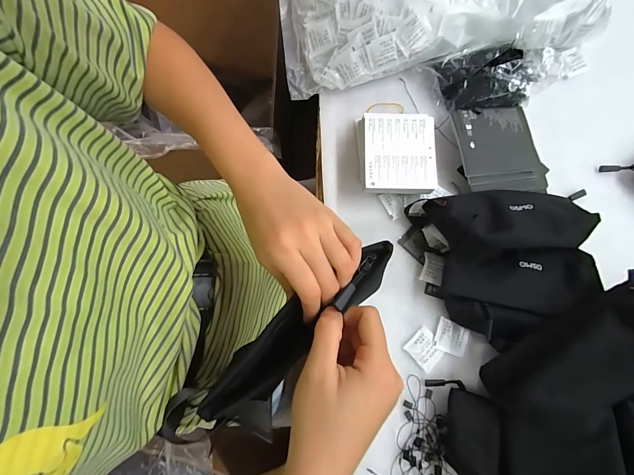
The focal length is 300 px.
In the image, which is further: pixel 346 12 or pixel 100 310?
pixel 346 12

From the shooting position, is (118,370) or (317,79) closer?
(118,370)

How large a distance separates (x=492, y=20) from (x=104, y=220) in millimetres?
519

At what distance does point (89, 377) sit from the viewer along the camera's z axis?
8.07 inches

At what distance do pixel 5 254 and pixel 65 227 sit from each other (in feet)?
0.103

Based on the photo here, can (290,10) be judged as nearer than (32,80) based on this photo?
No

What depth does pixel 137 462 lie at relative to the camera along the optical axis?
1.642 ft

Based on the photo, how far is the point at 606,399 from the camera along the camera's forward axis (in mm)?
280

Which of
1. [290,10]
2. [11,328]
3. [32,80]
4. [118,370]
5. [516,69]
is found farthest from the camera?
[290,10]

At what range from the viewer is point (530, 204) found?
361 millimetres

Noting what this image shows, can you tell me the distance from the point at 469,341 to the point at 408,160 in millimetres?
247

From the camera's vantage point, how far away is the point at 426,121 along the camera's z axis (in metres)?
0.396

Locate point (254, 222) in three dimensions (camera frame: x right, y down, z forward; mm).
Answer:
(-49, -12, 236)

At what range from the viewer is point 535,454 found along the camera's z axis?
0.310m

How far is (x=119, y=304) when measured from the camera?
0.227 m

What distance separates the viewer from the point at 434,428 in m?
0.359

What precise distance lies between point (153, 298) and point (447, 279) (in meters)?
0.315

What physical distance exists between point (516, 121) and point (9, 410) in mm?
573

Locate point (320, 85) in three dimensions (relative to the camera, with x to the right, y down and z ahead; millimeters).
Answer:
(5, -225, 443)

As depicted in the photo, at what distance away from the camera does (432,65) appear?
44.6 cm

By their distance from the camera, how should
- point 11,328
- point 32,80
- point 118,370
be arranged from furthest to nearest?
point 118,370 → point 32,80 → point 11,328

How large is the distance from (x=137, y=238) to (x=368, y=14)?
0.402 meters

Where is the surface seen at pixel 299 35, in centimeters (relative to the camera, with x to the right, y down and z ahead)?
(-2.6, -30.4, 45.0)
